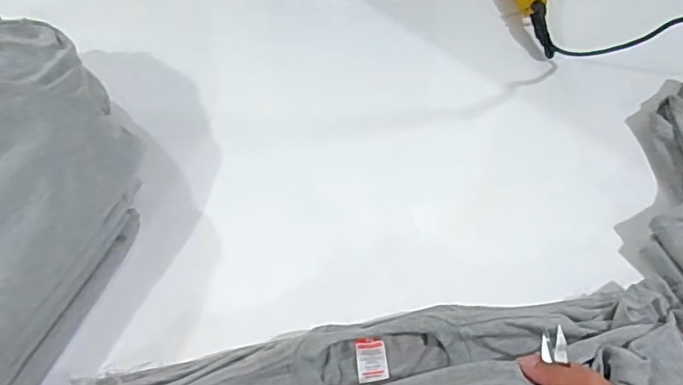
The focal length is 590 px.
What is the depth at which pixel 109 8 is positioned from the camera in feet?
3.157

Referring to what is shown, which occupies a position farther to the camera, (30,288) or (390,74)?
(390,74)

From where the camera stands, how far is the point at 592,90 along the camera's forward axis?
853 mm

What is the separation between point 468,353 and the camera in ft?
1.982

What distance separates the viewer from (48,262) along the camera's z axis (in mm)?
607

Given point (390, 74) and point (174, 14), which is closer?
point (390, 74)

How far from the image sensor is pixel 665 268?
2.119 feet

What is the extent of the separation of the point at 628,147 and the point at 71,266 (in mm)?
708

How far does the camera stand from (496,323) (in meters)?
0.590

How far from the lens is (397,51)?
907 millimetres

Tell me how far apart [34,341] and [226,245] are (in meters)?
0.211

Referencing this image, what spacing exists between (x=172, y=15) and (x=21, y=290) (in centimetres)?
52.9

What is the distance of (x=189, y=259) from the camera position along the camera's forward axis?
713 millimetres

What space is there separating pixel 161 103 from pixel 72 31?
0.726ft

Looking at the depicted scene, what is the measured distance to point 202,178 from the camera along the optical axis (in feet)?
2.531

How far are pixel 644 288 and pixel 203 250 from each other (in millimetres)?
504

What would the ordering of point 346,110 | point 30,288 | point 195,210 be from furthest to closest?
point 346,110, point 195,210, point 30,288

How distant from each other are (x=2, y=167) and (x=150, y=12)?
1.402 ft

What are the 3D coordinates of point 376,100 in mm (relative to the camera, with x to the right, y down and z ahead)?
(52, -133, 845)

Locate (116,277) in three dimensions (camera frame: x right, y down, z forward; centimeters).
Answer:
(-24.9, 9.6, 69.4)

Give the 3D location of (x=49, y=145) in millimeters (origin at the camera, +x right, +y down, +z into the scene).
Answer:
(-299, -49, 647)

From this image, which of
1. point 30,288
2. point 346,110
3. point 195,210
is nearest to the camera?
point 30,288

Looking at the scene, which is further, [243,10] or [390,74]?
[243,10]
